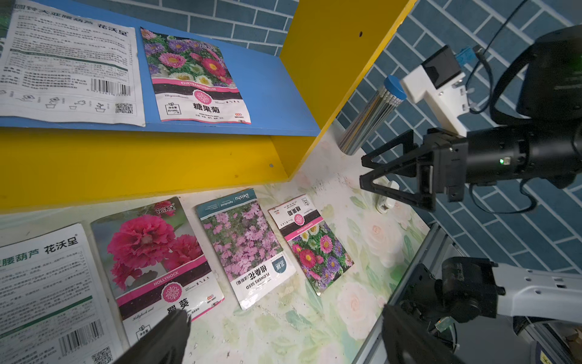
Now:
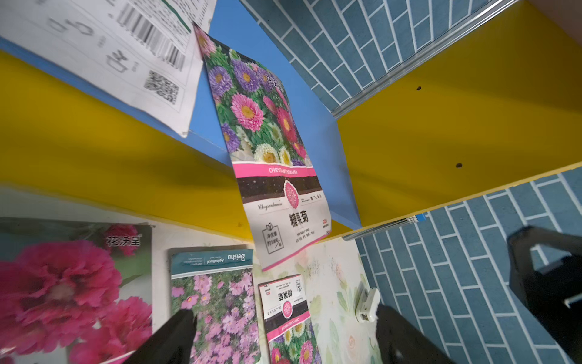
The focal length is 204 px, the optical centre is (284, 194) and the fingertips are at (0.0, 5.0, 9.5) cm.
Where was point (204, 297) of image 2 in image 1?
[226, 224]
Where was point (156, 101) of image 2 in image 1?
[124, 115]
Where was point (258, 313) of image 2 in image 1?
[272, 226]
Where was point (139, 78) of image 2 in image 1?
[112, 110]
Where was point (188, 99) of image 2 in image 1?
[139, 107]
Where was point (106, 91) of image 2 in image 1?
[101, 122]
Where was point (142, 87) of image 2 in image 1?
[114, 113]
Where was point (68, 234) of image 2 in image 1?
[136, 214]
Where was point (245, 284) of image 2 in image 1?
[254, 211]
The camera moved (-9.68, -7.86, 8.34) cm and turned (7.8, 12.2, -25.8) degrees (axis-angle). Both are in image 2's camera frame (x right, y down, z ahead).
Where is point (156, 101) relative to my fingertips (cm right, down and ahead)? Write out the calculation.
In image 1: (124, 115)
Lens distortion: small, but non-square pixels can throw off triangulation
Depth ≈ 10.5 cm
Right of the camera ≈ -6.6 cm
Down from the camera ≈ -4.5 cm
Offset = (right, down, depth) − fingertips = (-6.6, -4.5, 10.5) − (0.0, 5.0, 9.5) = (-6.6, -9.5, 1.0) cm
If I closed now, would that point be between the fingertips? no
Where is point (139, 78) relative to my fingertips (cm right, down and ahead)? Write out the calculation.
In image 1: (112, 110)
Lens distortion: small, but non-square pixels can throw off triangulation
Depth ≈ 10.3 cm
Right of the camera ≈ -7.3 cm
Down from the camera ≈ -5.5 cm
Offset = (right, down, depth) − fingertips = (-7.3, -5.5, 10.3) − (0.0, 5.0, 9.5) = (-7.3, -10.5, 0.8) cm
If I closed now, would that point be between the fingertips? no
